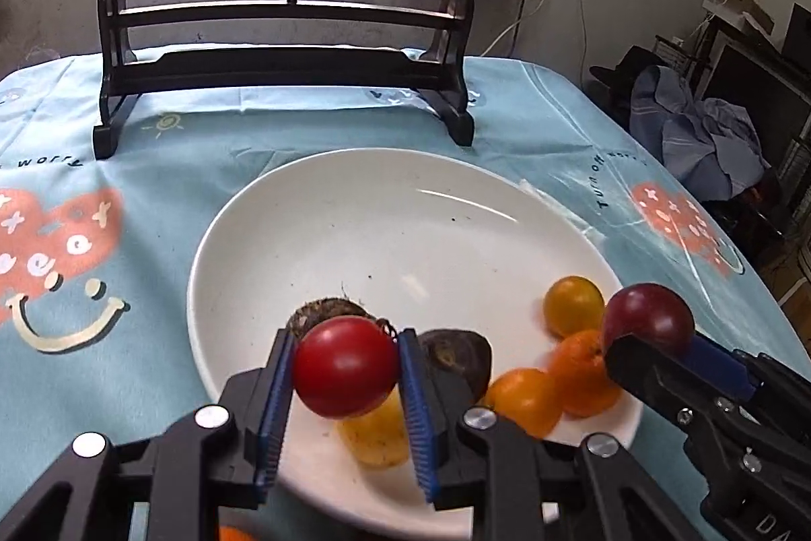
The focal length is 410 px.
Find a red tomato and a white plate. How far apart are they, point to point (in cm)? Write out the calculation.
Red tomato: pixel (344, 364), depth ≈ 10.6 cm
White plate: pixel (385, 211), depth ≈ 28.4 cm
Gap in the image plane ≈ 5.7 cm
Depth gap = 28.4 - 10.6 = 17.8 cm
Distance = √(gap in the image plane² + depth gap²) = √(5.7² + 17.8²) = 18.7 cm
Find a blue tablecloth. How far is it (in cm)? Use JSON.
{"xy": [28, 245], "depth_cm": 21.9}
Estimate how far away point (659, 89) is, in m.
0.832
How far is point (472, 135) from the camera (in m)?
0.395
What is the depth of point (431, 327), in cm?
22.2
